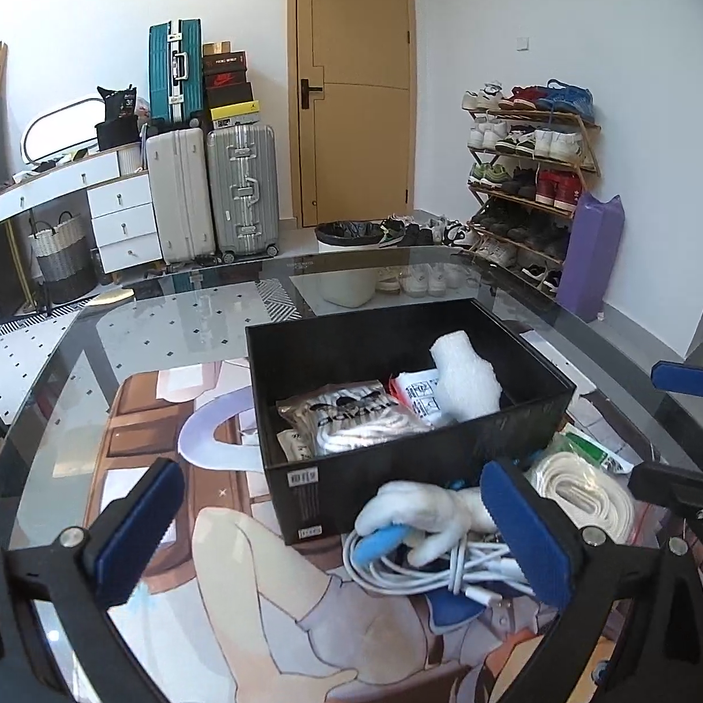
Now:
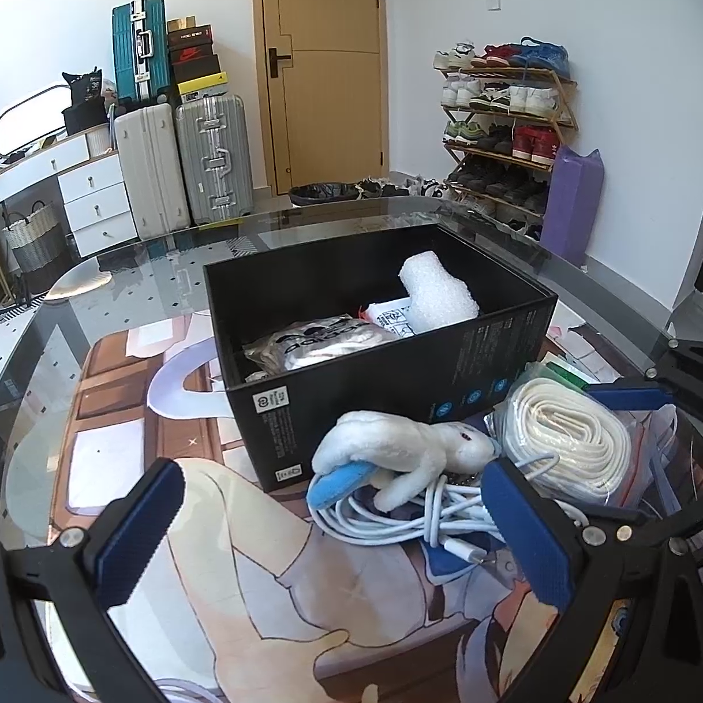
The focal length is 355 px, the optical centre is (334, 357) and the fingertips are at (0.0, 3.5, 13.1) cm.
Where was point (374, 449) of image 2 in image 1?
[413, 514]
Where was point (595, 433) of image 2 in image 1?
[603, 508]
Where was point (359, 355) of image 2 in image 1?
[385, 444]
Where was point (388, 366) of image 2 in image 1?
[412, 450]
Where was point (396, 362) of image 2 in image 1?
[422, 449]
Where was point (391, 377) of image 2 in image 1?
[415, 458]
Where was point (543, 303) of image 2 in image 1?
[563, 393]
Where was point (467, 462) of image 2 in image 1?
[487, 523]
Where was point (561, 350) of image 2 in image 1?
[571, 418]
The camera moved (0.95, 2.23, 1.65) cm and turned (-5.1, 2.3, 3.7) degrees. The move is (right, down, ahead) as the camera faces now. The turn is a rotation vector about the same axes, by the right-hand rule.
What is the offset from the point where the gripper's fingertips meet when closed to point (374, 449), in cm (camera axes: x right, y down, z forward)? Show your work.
Same point in image 1: (413, 514)
Lens distortion: too large to triangulate
Estimated depth ≈ 12.4 cm
Right of the camera = (x − centre x) × depth / focal length = (374 − 334) × 12.4 / 355 = 1.4 cm
Down from the camera = (y − centre y) × depth / focal length = (449 − 357) × 12.4 / 355 = 3.2 cm
Offset = (right, down, depth) − fingertips = (1.4, 3.2, 12.4) − (0.0, 3.5, 13.1) = (1.4, -0.3, -0.7) cm
Between the fingers? yes
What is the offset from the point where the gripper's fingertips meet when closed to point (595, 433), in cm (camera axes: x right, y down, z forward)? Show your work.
Same point in image 1: (603, 508)
Lens distortion: too large to triangulate
Estimated depth ≈ 15.3 cm
Right of the camera ≈ 14.3 cm
Down from the camera ≈ 4.2 cm
Offset = (right, down, depth) − fingertips = (14.3, 4.2, 15.3) − (0.0, 3.5, 13.1) = (14.3, 0.7, 2.2) cm
Between the fingers? no
